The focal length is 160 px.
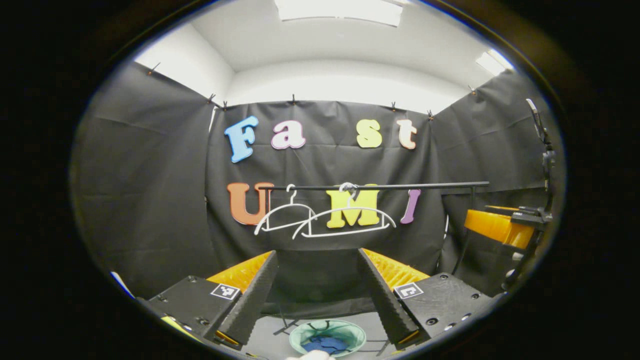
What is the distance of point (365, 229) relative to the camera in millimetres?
878

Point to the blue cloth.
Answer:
(323, 345)

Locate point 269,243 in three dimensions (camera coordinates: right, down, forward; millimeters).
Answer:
(-283, 414, 847)

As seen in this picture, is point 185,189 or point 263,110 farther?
point 263,110

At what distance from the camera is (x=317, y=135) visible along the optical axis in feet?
2.886

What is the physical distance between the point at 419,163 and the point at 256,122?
41.14 inches

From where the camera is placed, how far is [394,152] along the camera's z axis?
2.797ft

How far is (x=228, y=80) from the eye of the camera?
1200mm

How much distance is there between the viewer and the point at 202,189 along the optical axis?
2.672ft

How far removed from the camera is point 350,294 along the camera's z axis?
2.765 ft

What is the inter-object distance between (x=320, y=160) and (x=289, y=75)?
977 millimetres

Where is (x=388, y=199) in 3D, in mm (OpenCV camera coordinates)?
(428, 126, 893)

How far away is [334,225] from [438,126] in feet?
3.341

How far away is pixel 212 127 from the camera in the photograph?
0.852 m

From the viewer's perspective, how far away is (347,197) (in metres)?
0.834

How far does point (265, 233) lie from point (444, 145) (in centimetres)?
129.6

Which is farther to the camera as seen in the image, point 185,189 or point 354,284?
point 354,284

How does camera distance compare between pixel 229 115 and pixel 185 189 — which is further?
pixel 229 115
